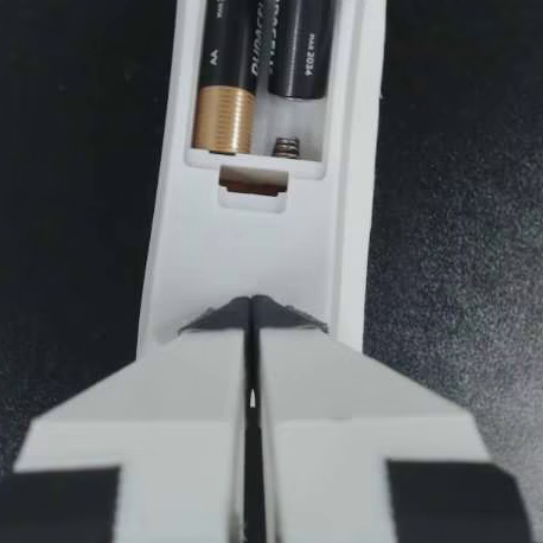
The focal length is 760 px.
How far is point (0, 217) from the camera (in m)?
0.194
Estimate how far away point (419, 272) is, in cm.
19.4
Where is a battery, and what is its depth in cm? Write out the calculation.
Pixel: (302, 26)
Edges: (272, 46), (330, 51)
Apparent size = √((330 - 272)² + (51 - 46)²) = 58 px
Physical size ≈ 1.4 cm
Distance = focal length × physical size / apparent size = 760 × 1.4 / 58 = 18.3 cm
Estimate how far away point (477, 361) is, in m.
0.192
